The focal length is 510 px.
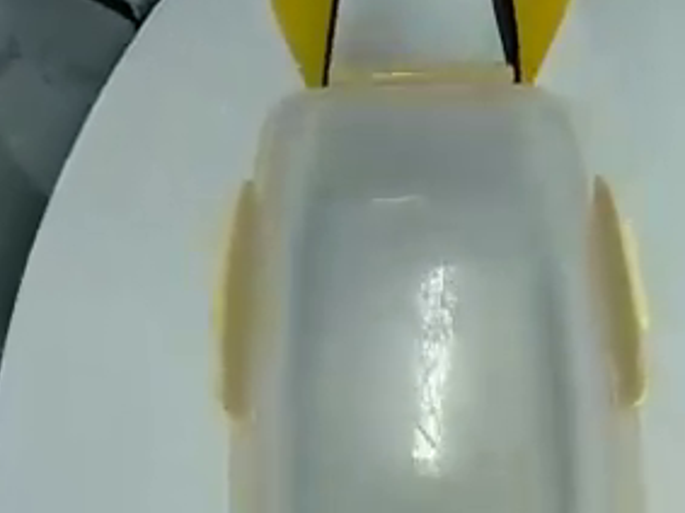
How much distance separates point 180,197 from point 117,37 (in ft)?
0.659

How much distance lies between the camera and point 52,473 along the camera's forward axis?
7.82 inches

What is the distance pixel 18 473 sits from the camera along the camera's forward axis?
202 millimetres

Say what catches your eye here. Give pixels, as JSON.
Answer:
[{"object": "clear plastic container", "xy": [429, 369]}]

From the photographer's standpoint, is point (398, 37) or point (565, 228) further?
point (398, 37)

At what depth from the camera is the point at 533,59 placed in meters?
0.169

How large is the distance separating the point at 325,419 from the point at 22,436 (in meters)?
0.159

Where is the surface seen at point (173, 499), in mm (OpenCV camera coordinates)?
(-74, 93, 185)

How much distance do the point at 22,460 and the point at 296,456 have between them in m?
0.146

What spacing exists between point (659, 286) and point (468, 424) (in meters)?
0.110

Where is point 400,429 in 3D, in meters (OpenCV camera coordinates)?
(0.022, 0.066, 0.185)

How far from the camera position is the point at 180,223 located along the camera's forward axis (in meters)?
0.246

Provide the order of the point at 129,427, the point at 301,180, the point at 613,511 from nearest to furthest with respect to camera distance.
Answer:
the point at 613,511 < the point at 129,427 < the point at 301,180

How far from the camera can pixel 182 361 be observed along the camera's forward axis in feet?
0.695

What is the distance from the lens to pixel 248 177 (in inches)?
9.93

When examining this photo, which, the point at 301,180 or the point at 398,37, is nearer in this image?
the point at 301,180

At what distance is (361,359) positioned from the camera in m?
0.200

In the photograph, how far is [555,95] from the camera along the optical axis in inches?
10.07
